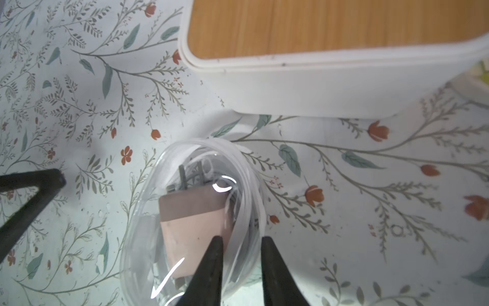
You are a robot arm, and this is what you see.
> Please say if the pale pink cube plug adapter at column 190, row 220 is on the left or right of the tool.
Left.
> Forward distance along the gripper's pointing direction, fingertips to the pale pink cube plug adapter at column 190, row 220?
0.9 centimetres.
